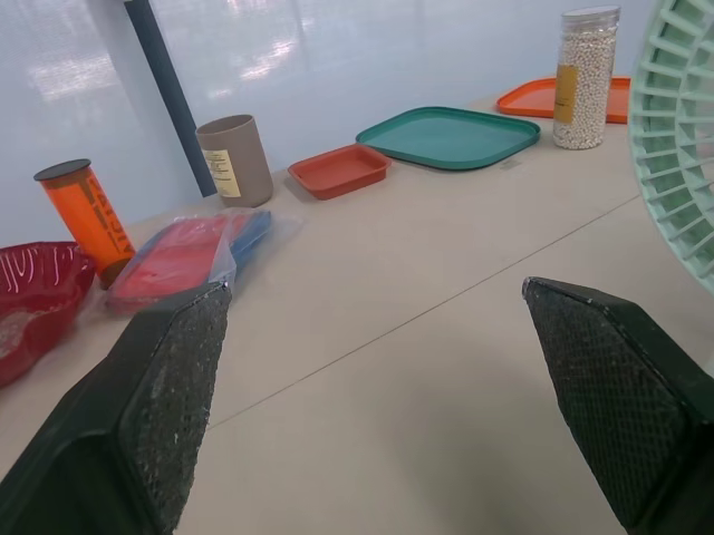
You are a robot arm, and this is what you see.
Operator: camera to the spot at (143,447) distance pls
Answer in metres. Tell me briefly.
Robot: In this image, the depth of the spot at (143,447) is roughly 0.059 meters.
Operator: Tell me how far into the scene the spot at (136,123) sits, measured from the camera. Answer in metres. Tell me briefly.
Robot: The spot at (136,123) lies at roughly 0.645 meters from the camera.
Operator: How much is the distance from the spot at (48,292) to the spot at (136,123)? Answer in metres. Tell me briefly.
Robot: Measured point to point, the spot at (48,292) and the spot at (136,123) are 0.322 meters apart.
